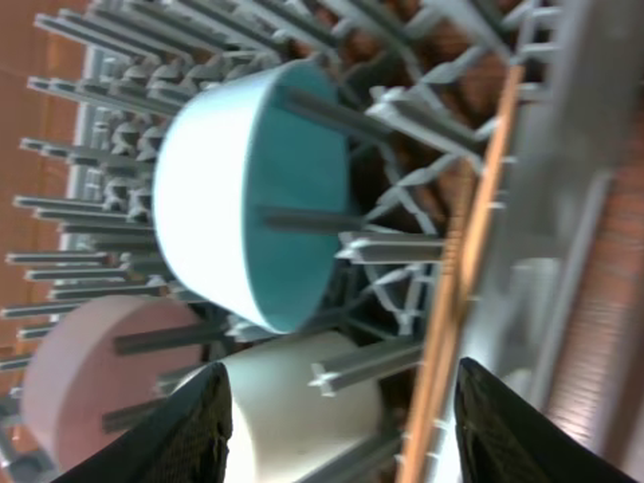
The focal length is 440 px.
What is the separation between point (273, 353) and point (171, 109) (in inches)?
9.35

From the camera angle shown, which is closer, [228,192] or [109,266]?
[228,192]

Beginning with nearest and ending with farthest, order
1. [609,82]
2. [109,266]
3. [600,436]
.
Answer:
1. [609,82]
2. [600,436]
3. [109,266]

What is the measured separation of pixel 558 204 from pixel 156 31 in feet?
1.091

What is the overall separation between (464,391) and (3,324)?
0.725 metres

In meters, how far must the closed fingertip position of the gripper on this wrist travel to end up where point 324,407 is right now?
0.107

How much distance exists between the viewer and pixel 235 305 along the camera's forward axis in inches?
6.82

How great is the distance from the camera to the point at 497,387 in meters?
0.075

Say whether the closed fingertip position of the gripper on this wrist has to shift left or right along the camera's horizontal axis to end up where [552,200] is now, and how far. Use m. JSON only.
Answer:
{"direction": "right", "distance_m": 0.073}

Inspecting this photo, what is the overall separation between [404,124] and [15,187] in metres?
0.626

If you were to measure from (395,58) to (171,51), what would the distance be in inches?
8.38

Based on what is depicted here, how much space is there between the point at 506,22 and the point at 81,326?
0.278 m

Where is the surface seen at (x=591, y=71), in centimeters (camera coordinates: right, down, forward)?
(7.9, -5.0, 12.5)

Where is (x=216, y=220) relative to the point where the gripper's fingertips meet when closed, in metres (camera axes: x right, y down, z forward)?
(-0.039, -0.042, 0.059)

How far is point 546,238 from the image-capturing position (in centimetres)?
14.4

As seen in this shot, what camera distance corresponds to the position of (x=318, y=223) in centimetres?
21.5

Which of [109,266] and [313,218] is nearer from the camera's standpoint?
[313,218]

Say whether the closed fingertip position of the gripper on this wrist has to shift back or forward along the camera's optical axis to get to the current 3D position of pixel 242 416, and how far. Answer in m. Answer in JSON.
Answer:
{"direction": "forward", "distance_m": 0.082}

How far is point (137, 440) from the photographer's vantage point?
6.5 centimetres

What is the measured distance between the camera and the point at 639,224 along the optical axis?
0.175 meters

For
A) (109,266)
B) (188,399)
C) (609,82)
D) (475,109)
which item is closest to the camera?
(188,399)

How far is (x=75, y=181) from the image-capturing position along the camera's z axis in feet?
1.539

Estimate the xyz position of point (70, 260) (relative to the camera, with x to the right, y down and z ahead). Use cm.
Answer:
(-24.3, 1.9, 42.7)

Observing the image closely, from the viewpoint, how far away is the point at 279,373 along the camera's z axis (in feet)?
0.641

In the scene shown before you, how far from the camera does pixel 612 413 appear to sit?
0.591ft

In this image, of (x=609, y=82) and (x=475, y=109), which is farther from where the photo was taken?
(x=475, y=109)

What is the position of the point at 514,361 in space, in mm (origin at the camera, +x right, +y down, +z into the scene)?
(66, 41, 147)
